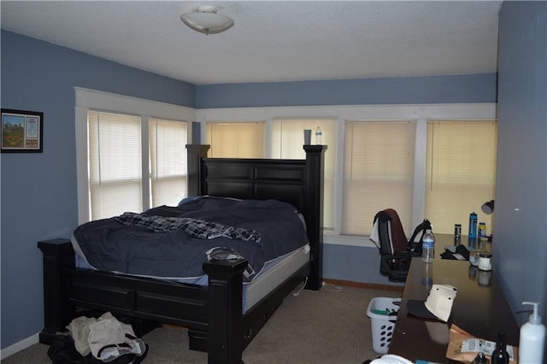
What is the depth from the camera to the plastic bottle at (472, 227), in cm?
400.4
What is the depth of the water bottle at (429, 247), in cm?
303.1
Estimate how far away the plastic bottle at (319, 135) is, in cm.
508.2
